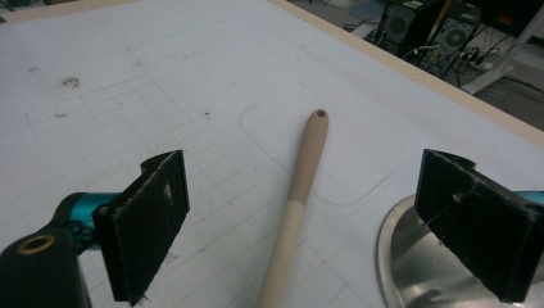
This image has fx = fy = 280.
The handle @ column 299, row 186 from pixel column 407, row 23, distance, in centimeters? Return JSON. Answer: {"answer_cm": 148}
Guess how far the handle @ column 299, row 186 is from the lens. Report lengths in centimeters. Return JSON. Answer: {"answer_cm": 21}
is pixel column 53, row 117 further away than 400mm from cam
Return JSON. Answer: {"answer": false}
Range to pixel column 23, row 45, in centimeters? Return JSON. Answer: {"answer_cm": 34}
